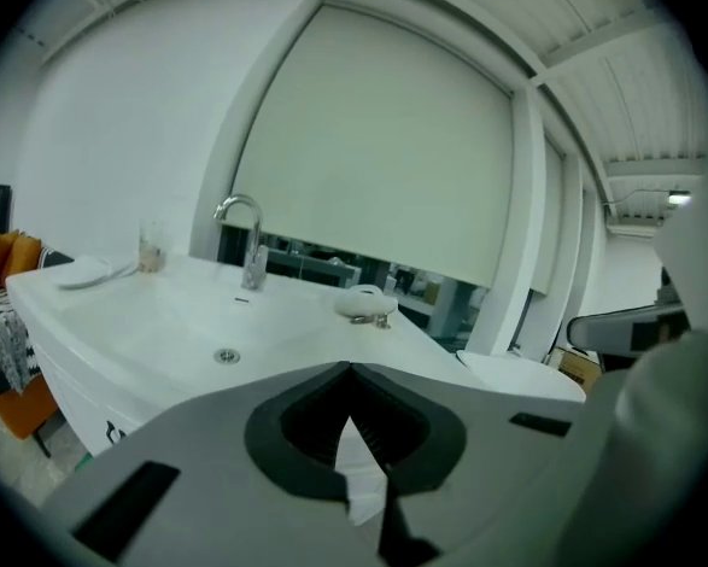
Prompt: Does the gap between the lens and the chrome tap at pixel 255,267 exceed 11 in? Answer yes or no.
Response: yes

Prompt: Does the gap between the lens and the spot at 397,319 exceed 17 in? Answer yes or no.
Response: yes

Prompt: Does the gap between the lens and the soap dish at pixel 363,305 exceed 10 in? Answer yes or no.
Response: yes

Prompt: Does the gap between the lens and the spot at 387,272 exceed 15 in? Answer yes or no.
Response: yes

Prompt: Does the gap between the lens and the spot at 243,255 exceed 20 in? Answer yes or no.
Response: yes

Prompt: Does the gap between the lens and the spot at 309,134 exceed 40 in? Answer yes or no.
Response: no

